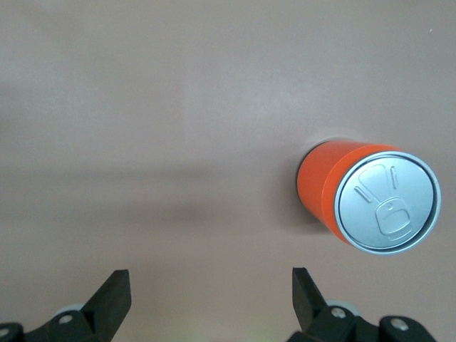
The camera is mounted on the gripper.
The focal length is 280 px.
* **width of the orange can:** 16.3 centimeters.
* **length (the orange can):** 25.1 centimeters.
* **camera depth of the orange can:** 42.1 centimeters.
